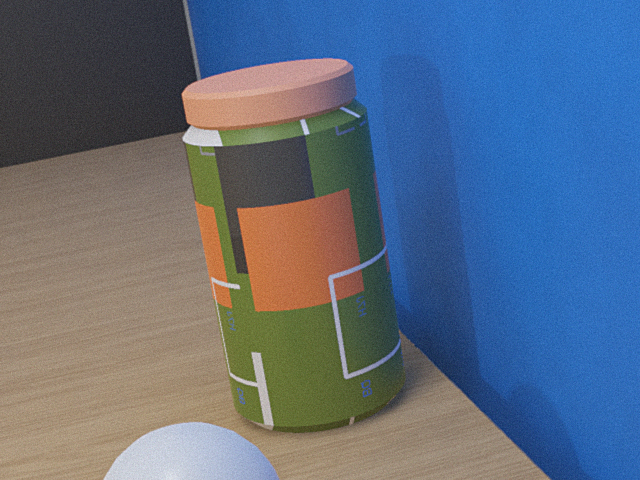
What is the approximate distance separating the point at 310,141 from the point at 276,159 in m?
0.015

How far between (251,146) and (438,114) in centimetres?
10.2

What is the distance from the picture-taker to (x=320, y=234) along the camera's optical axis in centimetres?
46.4

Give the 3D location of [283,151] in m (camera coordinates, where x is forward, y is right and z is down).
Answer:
(0.452, -0.014, -0.034)

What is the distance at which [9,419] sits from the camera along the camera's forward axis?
55.7 centimetres

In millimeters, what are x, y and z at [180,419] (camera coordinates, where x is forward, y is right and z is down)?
(526, -63, 81)

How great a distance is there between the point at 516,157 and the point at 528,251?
3.7 cm

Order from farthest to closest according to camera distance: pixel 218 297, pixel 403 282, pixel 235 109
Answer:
1. pixel 403 282
2. pixel 218 297
3. pixel 235 109

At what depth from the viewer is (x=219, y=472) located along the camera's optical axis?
351 millimetres

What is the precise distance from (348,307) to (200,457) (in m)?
0.137

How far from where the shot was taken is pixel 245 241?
0.466 meters

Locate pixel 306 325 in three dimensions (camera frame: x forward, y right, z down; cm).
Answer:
(47.2, -0.5, 3.5)

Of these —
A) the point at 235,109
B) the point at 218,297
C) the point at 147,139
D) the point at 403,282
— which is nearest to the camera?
the point at 235,109

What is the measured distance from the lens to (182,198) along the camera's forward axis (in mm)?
943

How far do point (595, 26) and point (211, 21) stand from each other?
2.537 ft

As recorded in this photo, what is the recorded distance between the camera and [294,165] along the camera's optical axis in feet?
1.490

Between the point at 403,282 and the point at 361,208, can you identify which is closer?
the point at 361,208

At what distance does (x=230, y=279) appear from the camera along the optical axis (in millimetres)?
478

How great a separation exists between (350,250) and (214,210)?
57 millimetres

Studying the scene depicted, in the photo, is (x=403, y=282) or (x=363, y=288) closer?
(x=363, y=288)

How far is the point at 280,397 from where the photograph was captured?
0.484 m

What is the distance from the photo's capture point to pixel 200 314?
66.0cm
